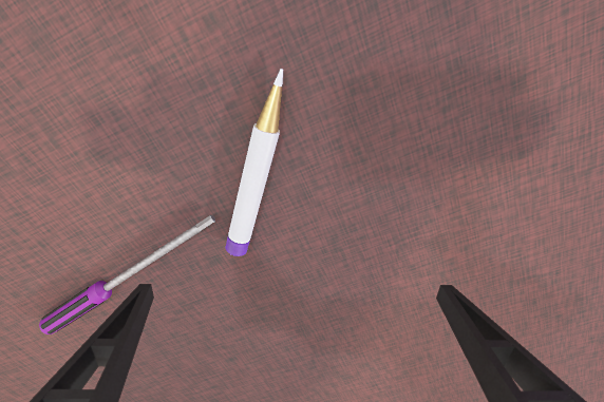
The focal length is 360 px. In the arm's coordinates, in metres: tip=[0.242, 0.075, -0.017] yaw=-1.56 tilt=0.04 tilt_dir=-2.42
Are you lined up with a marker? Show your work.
Marker: pixel (256, 172)
Spot straight below the gripper: (282, 185)
Error right in the image: about -0.013 m
Error up in the image: about 0.014 m
Image right, in the arm's axes = (cos(yaw), sin(yaw)) = (cos(-1.56), sin(-1.56)) = (0.011, -1.000)
Image up, in the arm's axes = (-sin(yaw), cos(yaw)) = (1.000, 0.011)
Move = error right * image right + error up * image up = -0.013 * (0.011, -1.000) + 0.014 * (1.000, 0.011) = (0.014, 0.013) m
Goal = tip + move = (0.242, 0.075) + (0.014, 0.013) = (0.256, 0.088) m
Distance to move = sqrt(0.014^2 + 0.013^2) = 0.019 m
Lined up (within 0.02 m)? 0.019 < 0.02, so yes
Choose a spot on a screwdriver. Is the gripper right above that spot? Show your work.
Screwdriver: pixel (104, 287)
Spot straight below the gripper: (282, 185)
Error right in the image: about -0.102 m
Error up in the image: about -0.063 m
Image right, in the arm's axes = (cos(yaw), sin(yaw)) = (cos(-1.56), sin(-1.56)) = (0.011, -1.000)
Image up, in the arm's axes = (-sin(yaw), cos(yaw)) = (1.000, 0.011)
Move = error right * image right + error up * image up = -0.102 * (0.011, -1.000) + (-0.063) * (1.000, 0.011) = (-0.064, 0.101) m
Goal = tip + move = (0.242, 0.075) + (-0.064, 0.101) = (0.178, 0.176) m
Distance to move = sqrt((-0.064)^2 + 0.101^2) = 0.120 m
Lined up (within 0.02 m)? 0.120 >= 0.02, so no
